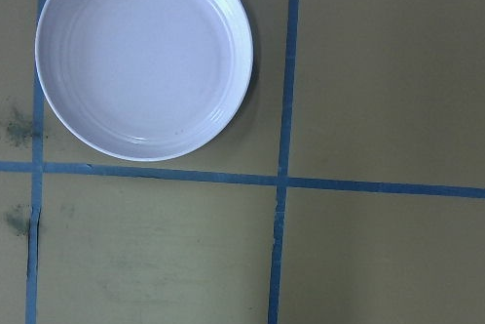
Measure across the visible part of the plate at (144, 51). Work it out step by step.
Physical span ≈ 19.5 cm
Opposite edges: (36, 61), (251, 61)
Span in pixels = 251 − 36 = 215 px
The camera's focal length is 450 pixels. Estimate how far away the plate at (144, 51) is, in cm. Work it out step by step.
Distance = focal length × physical span ÷ span in pixels = 450 × 19.5 ÷ 215 = 40.8 cm
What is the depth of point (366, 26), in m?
0.439
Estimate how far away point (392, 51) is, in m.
0.441
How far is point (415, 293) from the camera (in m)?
0.456
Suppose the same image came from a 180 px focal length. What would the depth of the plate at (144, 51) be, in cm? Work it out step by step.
Distance = focal length × physical span ÷ span in pixels = 180 × 19.5 ÷ 215 = 16.3 cm
